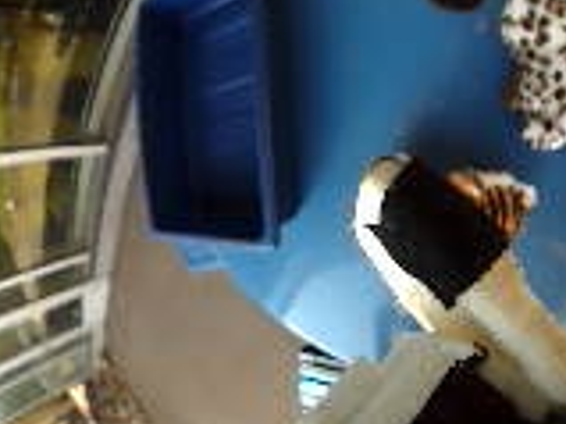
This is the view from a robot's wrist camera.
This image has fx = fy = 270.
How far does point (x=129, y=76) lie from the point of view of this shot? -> 1.38 m from the camera.
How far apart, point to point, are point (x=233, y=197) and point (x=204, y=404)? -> Approximately 2.45 m.
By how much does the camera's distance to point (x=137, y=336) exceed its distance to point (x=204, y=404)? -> Point (x=137, y=336) is 0.42 m farther back.
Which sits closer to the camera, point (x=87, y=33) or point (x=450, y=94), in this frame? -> Pretty sure it's point (x=450, y=94).
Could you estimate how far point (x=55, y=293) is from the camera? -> That's 2.03 m.
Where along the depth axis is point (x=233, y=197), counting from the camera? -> I'd estimate 0.42 m.
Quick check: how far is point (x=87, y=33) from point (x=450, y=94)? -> About 1.78 m.
